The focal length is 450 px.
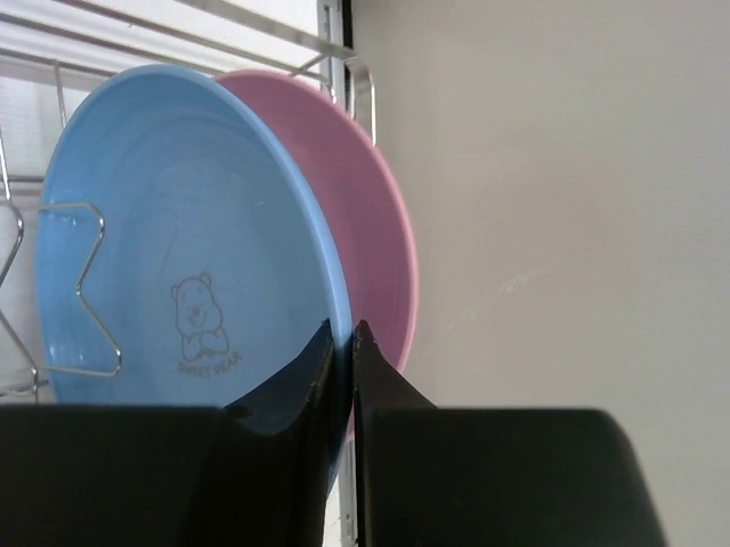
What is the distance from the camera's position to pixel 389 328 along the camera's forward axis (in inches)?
7.79

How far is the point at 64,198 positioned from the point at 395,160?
0.347 m

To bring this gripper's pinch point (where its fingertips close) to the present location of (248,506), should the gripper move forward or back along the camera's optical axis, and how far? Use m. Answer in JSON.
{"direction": "back", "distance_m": 0.098}

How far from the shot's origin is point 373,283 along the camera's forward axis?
20.6 centimetres

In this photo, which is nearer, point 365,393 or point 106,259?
point 365,393

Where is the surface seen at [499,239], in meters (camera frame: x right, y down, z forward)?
(0.129, -0.039, 0.431)

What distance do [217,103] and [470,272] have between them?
342 millimetres

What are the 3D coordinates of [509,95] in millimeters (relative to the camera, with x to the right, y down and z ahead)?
(132, -169, 406)

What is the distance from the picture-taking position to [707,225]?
326 millimetres

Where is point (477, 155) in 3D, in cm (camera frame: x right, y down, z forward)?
(10.9, -12.1, 43.3)

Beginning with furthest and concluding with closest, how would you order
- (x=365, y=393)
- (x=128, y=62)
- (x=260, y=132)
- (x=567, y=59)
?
(x=567, y=59) > (x=128, y=62) > (x=260, y=132) > (x=365, y=393)

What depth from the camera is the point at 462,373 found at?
1.565ft

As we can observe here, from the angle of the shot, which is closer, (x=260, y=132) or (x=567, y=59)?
(x=260, y=132)

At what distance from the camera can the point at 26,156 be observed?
9.59 inches

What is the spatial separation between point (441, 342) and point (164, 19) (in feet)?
1.240

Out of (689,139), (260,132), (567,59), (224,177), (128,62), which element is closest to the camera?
(260,132)

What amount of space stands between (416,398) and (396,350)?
4.36 inches

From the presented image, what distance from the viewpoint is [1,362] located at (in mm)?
243

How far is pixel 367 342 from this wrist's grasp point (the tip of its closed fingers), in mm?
30

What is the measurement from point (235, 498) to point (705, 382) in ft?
1.335

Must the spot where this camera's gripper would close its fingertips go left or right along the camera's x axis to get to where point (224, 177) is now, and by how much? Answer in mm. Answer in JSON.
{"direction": "left", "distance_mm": 48}

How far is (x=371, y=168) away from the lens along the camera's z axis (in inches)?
7.43

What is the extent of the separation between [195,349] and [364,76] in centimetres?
21.3

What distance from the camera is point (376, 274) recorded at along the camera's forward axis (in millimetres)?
204

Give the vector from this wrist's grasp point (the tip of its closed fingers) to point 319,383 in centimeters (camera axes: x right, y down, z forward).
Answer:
(-0.3, 0.5, -5.7)

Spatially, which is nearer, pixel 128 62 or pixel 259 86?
pixel 259 86

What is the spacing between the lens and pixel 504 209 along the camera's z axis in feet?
1.388
